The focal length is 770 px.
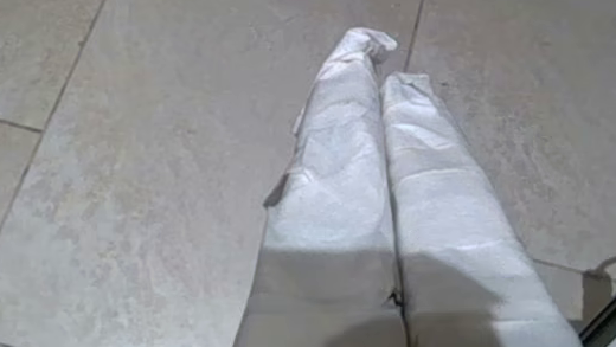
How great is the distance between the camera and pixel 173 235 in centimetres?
71.1

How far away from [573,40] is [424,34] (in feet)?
0.520

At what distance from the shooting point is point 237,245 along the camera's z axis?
70.9cm

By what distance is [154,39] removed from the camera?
78.4cm

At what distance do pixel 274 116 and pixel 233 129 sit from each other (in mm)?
42

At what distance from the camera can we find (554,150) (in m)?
0.755

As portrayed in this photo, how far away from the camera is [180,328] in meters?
0.681

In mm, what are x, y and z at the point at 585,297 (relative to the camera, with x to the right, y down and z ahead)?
(249, 110, 700)

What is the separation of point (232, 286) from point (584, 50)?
436mm

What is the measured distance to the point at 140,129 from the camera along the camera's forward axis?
0.747 m

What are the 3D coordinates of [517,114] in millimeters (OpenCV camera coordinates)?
(208, -61, 769)

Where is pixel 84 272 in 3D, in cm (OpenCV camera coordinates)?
(-20.1, 8.7, 69.6)

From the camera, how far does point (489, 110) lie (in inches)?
30.29

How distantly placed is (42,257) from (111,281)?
0.224 ft

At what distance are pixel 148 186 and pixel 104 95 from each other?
0.109 metres

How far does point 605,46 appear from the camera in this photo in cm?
80.1

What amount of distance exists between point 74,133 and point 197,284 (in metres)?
0.194

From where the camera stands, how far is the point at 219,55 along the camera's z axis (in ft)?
2.559
